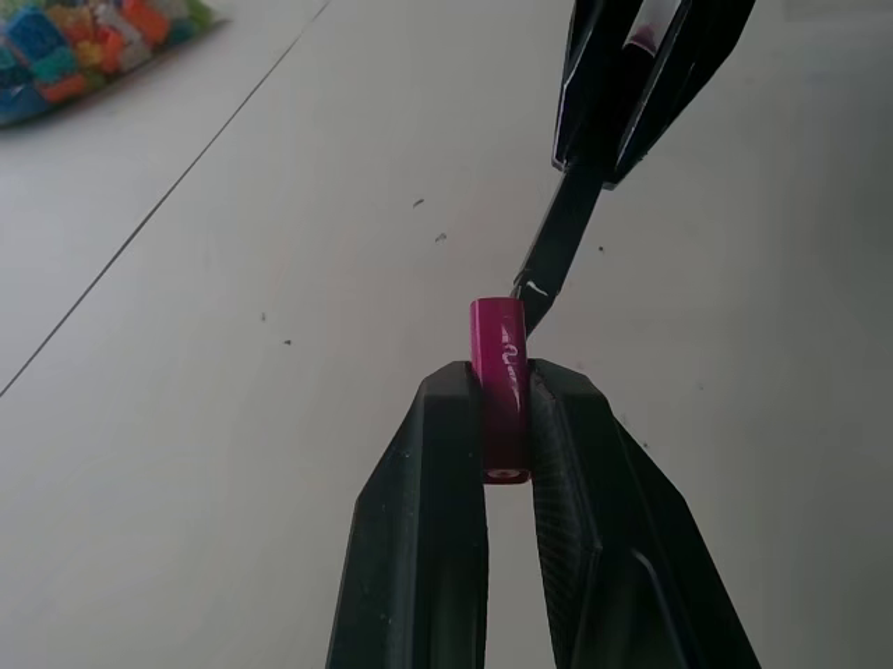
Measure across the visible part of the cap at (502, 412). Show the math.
Actual size: about 3.3 cm
Edge pixels: (495, 297), (507, 482)
Size in pixels = sqrt((507 - 495)^2 + (482 - 297)^2) = 185 px
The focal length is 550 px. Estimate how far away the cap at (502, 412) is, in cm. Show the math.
Depth = focal length * actual size / size in pixels = 550 * 3.3 / 185 = 9.8 cm
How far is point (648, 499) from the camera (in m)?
0.065
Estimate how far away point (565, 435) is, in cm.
7.2
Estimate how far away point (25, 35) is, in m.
0.324
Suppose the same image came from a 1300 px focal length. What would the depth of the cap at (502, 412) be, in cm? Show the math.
Depth = focal length * actual size / size in pixels = 1300 * 3.3 / 185 = 23.2 cm
